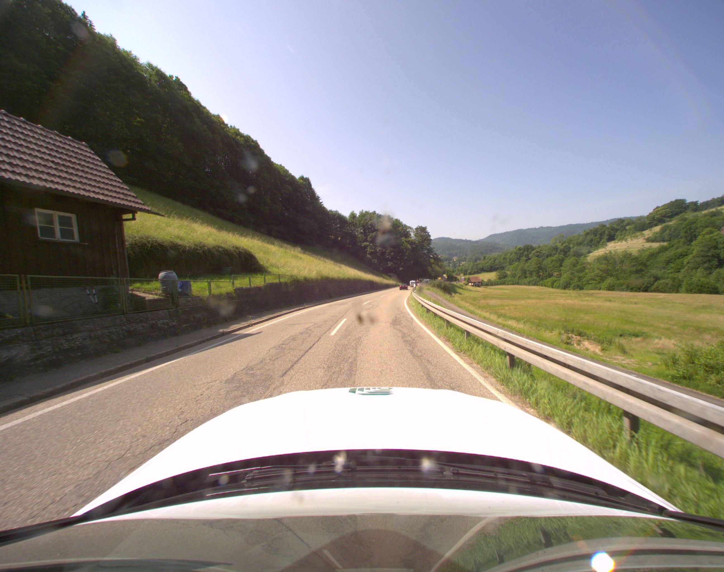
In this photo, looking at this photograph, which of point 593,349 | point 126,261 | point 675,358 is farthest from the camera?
point 593,349

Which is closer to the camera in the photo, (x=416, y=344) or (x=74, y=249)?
(x=416, y=344)

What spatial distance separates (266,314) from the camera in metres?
14.9

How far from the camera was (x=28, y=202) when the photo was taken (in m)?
6.59

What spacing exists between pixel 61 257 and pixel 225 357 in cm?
551

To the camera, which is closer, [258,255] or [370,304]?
[370,304]

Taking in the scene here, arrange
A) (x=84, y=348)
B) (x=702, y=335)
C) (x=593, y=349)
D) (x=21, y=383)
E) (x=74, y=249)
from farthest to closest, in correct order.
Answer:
(x=702, y=335), (x=593, y=349), (x=74, y=249), (x=84, y=348), (x=21, y=383)

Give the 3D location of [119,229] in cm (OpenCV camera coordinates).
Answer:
(-794, -173, 868)

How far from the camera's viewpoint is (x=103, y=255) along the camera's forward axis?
8.17m

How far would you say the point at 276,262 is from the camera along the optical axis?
2572 centimetres

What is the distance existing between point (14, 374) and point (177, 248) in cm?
1159

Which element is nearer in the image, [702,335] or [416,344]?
[416,344]

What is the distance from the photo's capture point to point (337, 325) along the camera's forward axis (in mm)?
10137

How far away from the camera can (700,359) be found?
17745 millimetres

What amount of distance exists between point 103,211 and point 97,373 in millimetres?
5853

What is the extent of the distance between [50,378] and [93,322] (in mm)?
1681

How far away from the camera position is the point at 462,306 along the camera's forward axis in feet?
136

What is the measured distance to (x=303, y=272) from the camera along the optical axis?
23.9 metres

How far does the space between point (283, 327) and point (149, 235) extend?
30.2ft

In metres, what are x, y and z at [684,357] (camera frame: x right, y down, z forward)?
(21.56, 4.93, 18.41)

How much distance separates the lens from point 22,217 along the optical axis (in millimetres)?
6465

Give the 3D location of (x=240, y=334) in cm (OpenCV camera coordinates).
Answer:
(-428, 167, 918)

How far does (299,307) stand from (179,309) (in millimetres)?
10615
